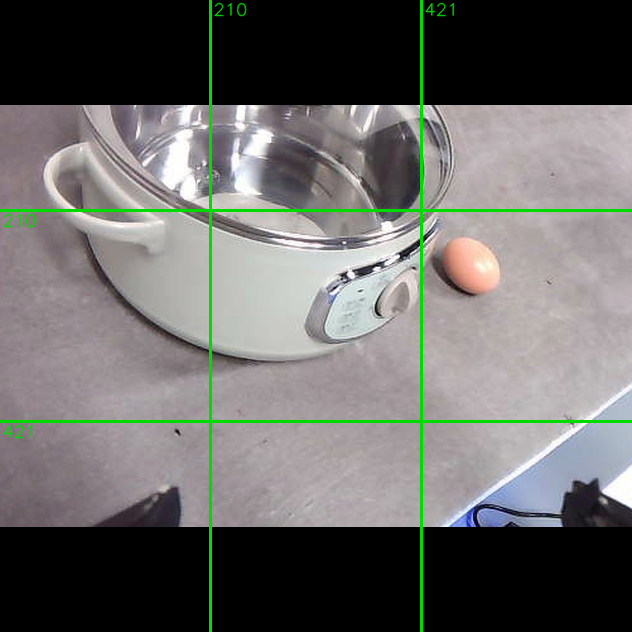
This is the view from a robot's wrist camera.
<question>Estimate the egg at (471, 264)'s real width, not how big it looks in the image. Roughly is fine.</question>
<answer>6 cm</answer>
